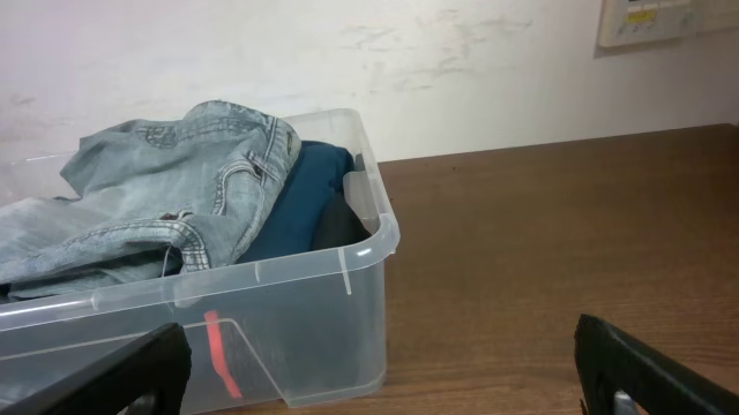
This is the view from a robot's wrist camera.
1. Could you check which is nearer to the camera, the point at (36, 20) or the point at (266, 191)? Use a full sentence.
Looking at the point at (36, 20) and the point at (266, 191), the camera sits closer to the point at (266, 191).
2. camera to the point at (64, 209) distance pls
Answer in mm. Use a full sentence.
Along the camera's viewing axis, the point at (64, 209) is 305 millimetres out.
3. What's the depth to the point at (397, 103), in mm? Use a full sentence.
The depth of the point at (397, 103) is 591 millimetres.
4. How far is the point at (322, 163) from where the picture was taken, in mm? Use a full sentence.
The camera depth at the point at (322, 163) is 349 millimetres.
